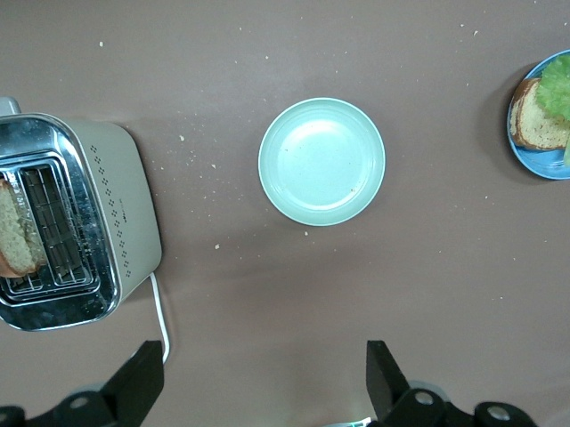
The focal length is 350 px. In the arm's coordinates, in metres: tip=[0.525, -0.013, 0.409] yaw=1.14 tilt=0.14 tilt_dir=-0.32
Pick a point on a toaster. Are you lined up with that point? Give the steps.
Toaster: at (125, 222)
Going straight down, the gripper lands at: (277, 198)
Offset right in the image ≈ -0.196 m
Offset up in the image ≈ -0.007 m
Image right, in the arm's axes = (cos(yaw), sin(yaw)) = (cos(1.14), sin(1.14)) = (0.418, 0.909)
Image up, in the arm's axes = (-sin(yaw), cos(yaw)) = (-0.909, 0.418)
Move = offset right · image right + offset up · image up = -0.196 · (0.418, 0.909) + (-0.007) · (-0.909, 0.418) = (-0.076, -0.181) m
Goal = tip + move = (0.525, -0.013) + (-0.076, -0.181) = (0.449, -0.194) m
Length of the move = √((-0.076)² + (-0.181)²) = 0.196 m
Lined up (within 0.02 m)? 0.196 ≥ 0.02, so no
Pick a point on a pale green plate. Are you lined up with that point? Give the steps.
Pale green plate: at (321, 161)
Going straight down, the gripper lands at: (277, 198)
Offset right in the image ≈ 0.073 m
Offset up in the image ≈ 0.058 m
Image right, in the arm's axes = (cos(yaw), sin(yaw)) = (cos(1.14), sin(1.14)) = (0.418, 0.909)
Image up, in the arm's axes = (-sin(yaw), cos(yaw)) = (-0.909, 0.418)
Move = offset right · image right + offset up · image up = 0.073 · (0.418, 0.909) + 0.058 · (-0.909, 0.418) = (-0.022, 0.091) m
Goal = tip + move = (0.525, -0.013) + (-0.022, 0.091) = (0.503, 0.078) m
Length of the move = √((-0.022)² + 0.091²) = 0.094 m
Lined up (within 0.02 m)? 0.094 ≥ 0.02, so no
